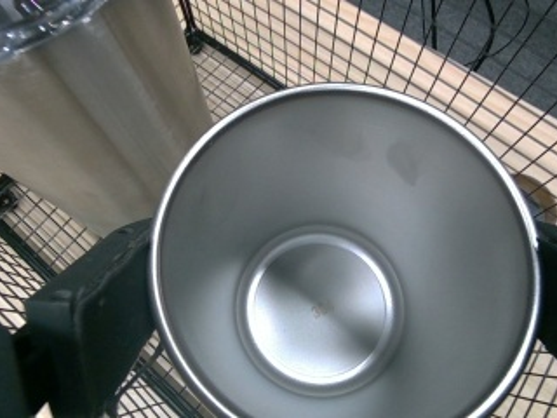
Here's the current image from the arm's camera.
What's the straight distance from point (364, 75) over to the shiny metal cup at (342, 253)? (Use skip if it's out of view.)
approx 8.5 inches
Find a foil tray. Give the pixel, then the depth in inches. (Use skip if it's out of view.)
skip
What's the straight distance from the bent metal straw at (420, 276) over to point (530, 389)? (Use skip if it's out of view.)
skip
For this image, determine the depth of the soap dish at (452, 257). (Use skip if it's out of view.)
skip
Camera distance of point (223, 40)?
It's roughly 12.5 inches from the lens.
